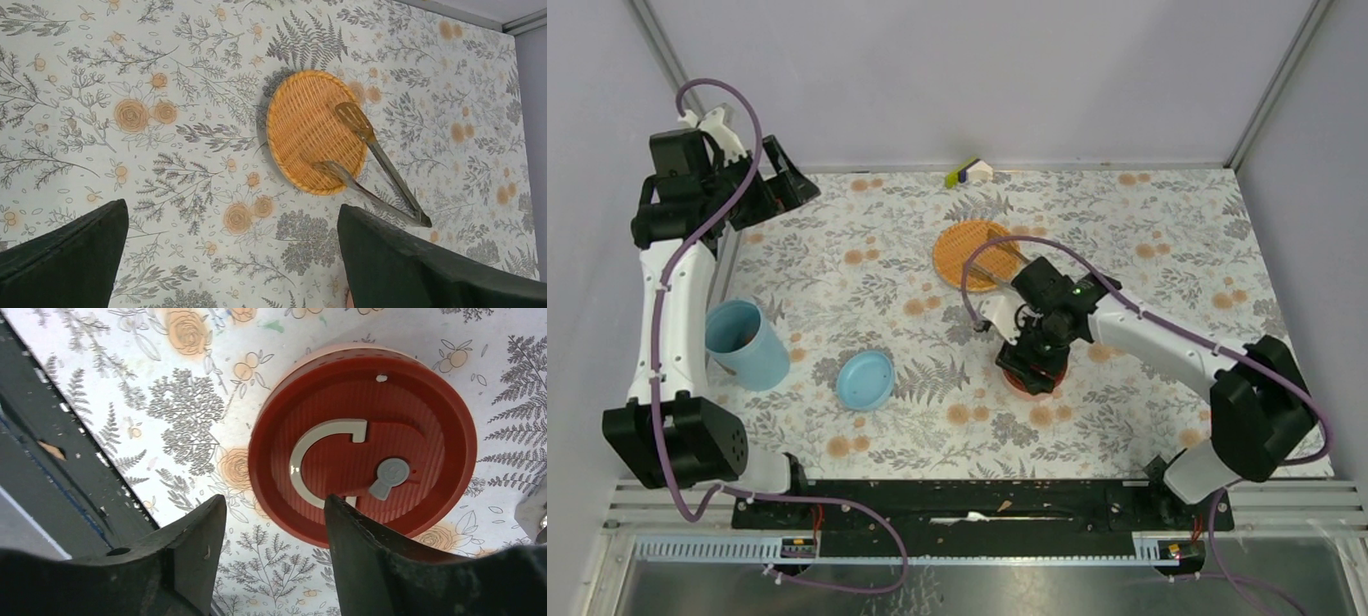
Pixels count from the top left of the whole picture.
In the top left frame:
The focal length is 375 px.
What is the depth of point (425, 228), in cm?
64.4
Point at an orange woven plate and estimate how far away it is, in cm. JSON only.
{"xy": [306, 129], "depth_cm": 53.5}
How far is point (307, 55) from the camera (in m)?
0.56
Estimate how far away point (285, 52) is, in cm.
54.3
